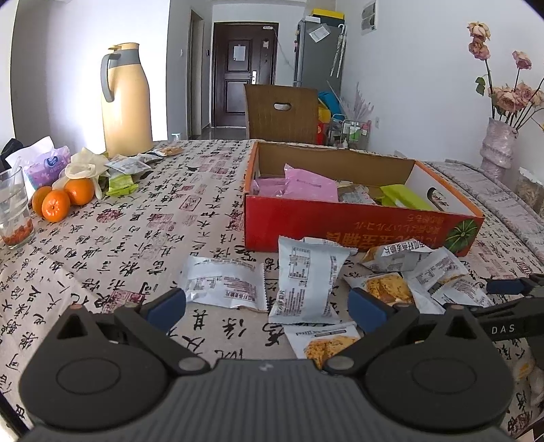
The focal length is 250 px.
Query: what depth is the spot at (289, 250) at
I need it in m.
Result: approx. 0.21m
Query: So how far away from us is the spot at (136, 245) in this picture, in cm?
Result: approx. 28cm
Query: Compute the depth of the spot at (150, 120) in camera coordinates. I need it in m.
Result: approx. 0.60m
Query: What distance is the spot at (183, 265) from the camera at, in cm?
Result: approx. 26cm
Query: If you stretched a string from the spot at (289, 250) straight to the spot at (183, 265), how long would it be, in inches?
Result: approx. 5in
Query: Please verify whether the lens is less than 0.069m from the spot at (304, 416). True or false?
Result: true
